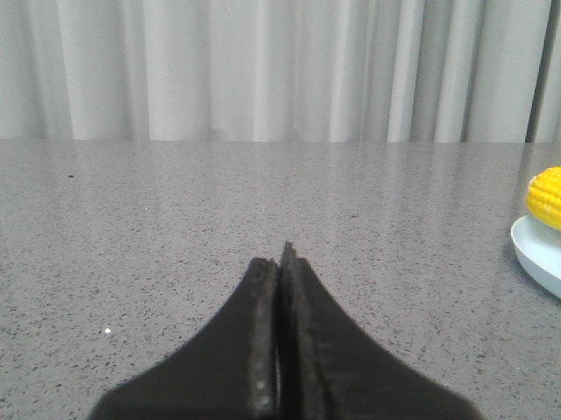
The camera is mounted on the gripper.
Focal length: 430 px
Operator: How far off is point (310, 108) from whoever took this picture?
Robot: 747 mm
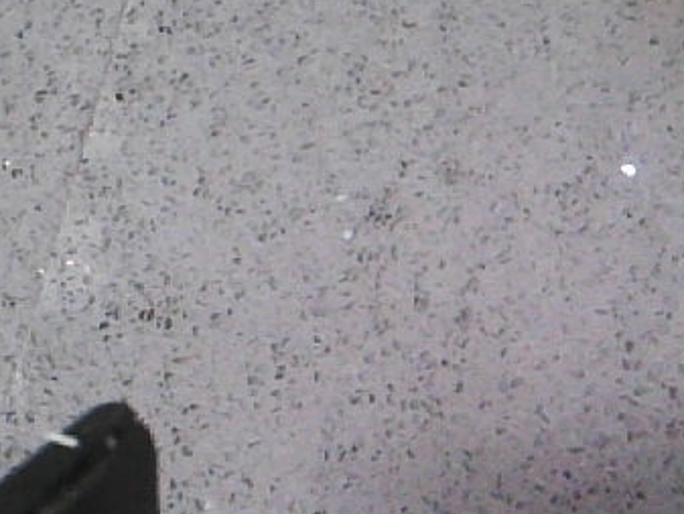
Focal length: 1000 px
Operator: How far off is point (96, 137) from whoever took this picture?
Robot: 285 mm
